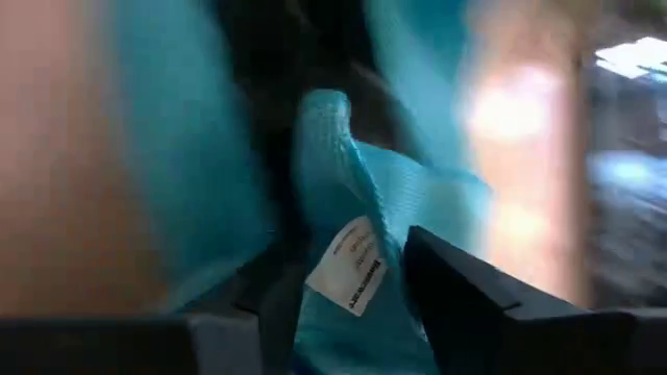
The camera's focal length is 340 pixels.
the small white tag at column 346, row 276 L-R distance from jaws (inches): left by 0.3
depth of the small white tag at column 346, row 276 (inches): 3.8
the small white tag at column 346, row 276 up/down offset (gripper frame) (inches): down by 0.1
